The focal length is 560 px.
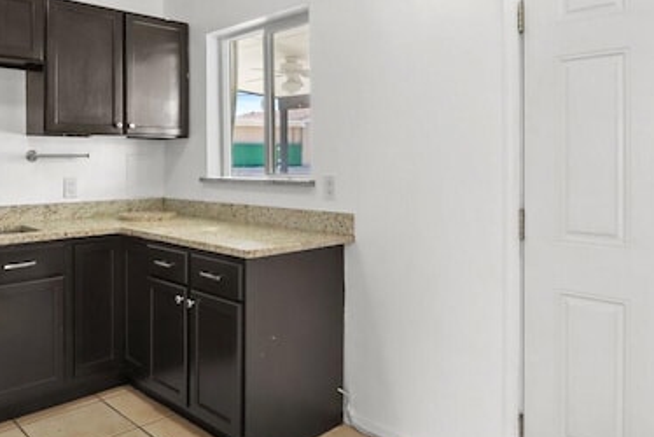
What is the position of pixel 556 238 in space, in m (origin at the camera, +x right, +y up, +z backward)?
(0.81, -0.06, -2.03)

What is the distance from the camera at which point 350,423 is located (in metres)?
2.74

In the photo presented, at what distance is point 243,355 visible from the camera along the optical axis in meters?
2.32

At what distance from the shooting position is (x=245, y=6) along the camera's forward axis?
309 cm

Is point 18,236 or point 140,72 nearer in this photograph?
point 18,236

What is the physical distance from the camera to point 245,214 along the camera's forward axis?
3196 millimetres

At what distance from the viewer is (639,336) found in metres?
1.89

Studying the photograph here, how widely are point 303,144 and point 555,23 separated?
1539 millimetres

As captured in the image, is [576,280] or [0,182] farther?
[0,182]

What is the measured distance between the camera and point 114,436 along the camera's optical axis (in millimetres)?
2611

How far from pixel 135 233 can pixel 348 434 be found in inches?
56.7

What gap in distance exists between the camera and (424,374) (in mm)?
2433

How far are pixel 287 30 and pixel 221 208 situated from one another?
1124 mm

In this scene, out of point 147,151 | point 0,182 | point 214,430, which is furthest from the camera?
point 147,151

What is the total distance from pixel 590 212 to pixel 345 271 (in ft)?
3.72

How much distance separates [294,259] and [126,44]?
1.80 m

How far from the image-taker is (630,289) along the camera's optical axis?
1.89 m

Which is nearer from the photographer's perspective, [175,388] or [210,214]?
[175,388]

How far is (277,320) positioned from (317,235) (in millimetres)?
474

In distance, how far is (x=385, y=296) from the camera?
255cm

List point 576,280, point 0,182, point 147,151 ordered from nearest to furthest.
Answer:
point 576,280
point 0,182
point 147,151

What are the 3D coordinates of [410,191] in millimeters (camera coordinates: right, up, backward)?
(351, 122, -2409)

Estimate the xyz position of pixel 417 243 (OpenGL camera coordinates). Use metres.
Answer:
(0.38, -0.10, -2.41)
